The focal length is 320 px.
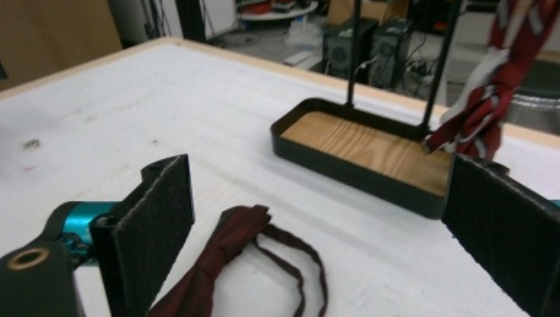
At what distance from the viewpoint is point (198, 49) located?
656mm

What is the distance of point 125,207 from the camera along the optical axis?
68 mm

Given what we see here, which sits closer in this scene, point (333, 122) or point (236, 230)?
point (236, 230)

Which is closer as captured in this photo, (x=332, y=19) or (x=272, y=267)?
(x=272, y=267)

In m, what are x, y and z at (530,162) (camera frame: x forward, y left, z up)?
(0.333, -0.270, -0.005)

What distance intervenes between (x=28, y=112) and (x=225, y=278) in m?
0.425

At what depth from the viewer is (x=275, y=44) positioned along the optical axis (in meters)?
2.429

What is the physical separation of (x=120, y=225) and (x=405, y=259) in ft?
0.779

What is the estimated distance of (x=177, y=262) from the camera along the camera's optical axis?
10.01 inches

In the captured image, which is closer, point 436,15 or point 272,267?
point 272,267

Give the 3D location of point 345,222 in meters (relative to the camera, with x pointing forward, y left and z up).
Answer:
(0.280, -0.058, -0.057)

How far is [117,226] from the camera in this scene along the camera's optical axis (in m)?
0.061

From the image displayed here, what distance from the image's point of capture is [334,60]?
1.603m

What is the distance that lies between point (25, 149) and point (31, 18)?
1.541 m

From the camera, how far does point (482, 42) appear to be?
1.554 meters

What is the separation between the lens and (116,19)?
2.135m

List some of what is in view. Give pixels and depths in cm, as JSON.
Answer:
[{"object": "dark red bow", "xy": [217, 271], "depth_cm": 23.2}]

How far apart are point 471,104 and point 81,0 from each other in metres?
1.981
